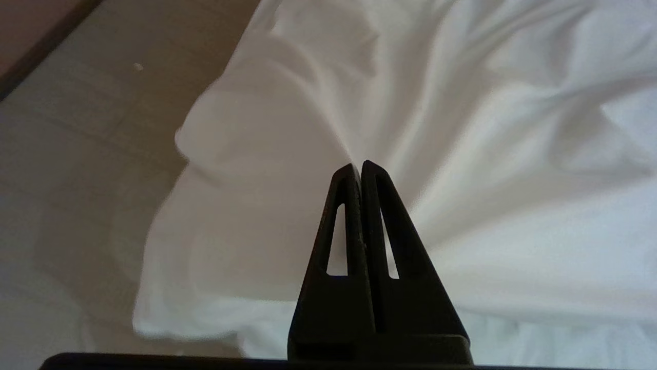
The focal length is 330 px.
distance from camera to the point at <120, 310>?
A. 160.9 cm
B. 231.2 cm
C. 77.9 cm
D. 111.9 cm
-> C. 77.9 cm
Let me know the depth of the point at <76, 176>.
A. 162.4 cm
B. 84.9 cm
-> B. 84.9 cm
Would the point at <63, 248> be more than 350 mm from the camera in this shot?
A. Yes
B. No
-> A. Yes
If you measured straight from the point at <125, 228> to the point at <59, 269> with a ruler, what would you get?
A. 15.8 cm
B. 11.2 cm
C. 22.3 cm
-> A. 15.8 cm
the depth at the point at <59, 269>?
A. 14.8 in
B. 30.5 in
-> B. 30.5 in
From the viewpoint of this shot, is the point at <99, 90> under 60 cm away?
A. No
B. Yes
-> A. No
